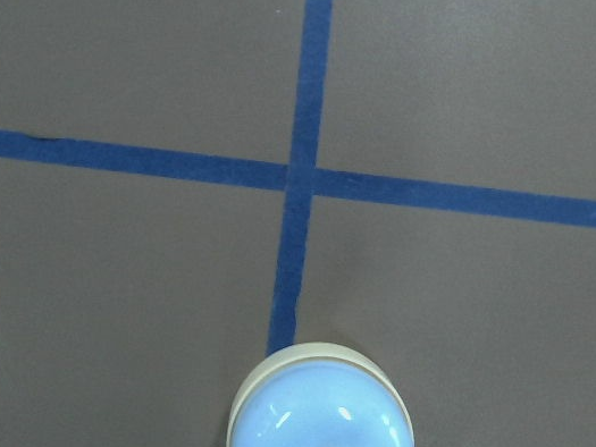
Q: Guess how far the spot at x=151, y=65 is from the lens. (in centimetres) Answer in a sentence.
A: The spot at x=151, y=65 lies at roughly 18.5 centimetres from the camera.
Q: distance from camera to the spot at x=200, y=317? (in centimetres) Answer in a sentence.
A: The spot at x=200, y=317 has a depth from the camera of 18.9 centimetres.
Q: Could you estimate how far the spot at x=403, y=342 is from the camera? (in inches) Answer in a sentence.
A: In camera coordinates, the spot at x=403, y=342 has a depth of 7.6 inches.
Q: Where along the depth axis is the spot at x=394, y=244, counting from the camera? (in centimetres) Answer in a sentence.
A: The estimated depth of the spot at x=394, y=244 from the camera is 19.2 centimetres.
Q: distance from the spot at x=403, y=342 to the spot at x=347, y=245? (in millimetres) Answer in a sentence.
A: The estimated distance from the spot at x=347, y=245 to the spot at x=403, y=342 is 41 millimetres.
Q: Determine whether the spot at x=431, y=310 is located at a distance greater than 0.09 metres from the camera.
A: yes
